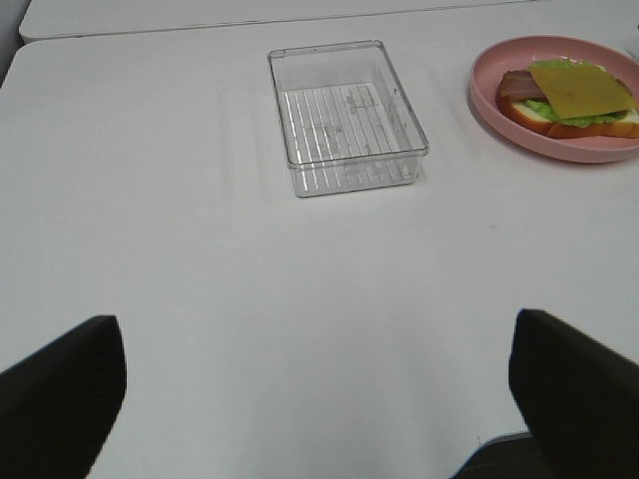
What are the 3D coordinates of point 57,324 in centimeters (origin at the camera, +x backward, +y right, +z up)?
(-39.0, -20.4, -8.4)

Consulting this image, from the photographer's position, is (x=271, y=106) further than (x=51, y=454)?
Yes

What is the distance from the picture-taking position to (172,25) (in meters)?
0.687

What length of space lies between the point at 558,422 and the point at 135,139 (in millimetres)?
512

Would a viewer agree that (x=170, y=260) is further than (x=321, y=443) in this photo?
Yes

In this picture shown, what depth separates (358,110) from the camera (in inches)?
22.33

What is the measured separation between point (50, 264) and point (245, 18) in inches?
17.32

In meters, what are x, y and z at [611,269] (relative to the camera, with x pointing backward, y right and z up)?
(-0.424, 0.251, -0.045)

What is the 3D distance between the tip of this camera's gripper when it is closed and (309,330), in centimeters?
27.2

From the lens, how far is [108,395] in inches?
4.38

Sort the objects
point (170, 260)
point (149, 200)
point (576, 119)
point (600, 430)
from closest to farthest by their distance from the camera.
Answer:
point (600, 430) < point (170, 260) < point (149, 200) < point (576, 119)

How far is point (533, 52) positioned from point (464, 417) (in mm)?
465

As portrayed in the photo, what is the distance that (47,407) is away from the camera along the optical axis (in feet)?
0.290

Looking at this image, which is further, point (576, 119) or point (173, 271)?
point (576, 119)

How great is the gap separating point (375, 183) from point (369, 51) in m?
0.180

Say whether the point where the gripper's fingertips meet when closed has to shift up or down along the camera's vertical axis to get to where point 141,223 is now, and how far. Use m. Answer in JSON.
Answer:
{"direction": "up", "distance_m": 0.027}

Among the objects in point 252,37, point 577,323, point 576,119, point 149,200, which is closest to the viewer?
point 577,323

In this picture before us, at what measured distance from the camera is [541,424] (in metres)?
0.108

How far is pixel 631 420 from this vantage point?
0.264 feet

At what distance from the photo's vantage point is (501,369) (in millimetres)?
366

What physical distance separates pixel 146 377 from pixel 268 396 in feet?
0.298

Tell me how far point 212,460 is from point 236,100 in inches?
15.40

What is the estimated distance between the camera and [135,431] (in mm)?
339

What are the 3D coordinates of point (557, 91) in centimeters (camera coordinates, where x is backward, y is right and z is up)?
(-53.2, 25.7, 13.5)

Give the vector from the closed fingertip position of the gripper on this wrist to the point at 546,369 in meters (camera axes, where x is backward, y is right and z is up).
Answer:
(0.015, 0.049, -0.001)

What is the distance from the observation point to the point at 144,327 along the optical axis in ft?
1.276

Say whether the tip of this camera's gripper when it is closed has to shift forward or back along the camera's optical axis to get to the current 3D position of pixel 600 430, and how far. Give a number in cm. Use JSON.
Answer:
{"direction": "back", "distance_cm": 3.2}
